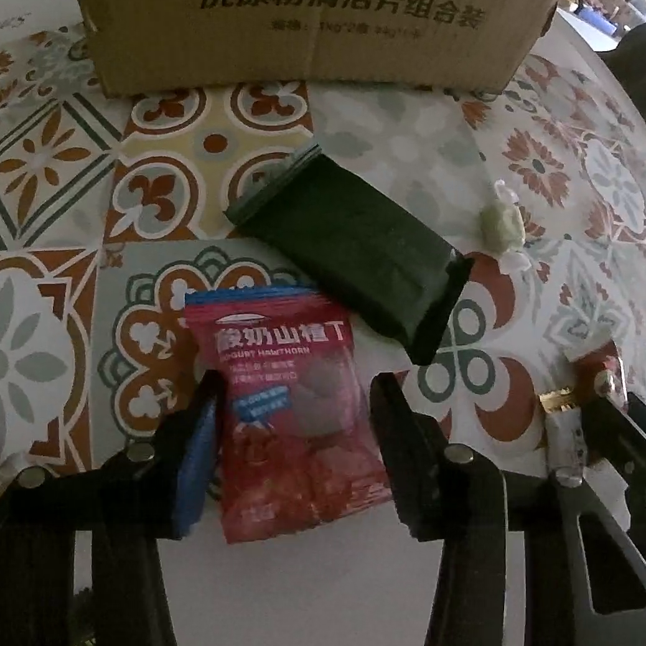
> To separate the pale wrapped candy @ (505, 221) from the dark green packet @ (353, 248) by inserting the gripper between them, on which side of the pale wrapped candy @ (505, 221) does it enter in the image, right or left?
(1) right
(2) left
(2)
> Which side of the pale wrapped candy @ (505, 221) needs a block so the dark green packet @ (353, 248) can't slide sideways into it, left or right, from the camera's view?
(1) left
(2) right
(1)
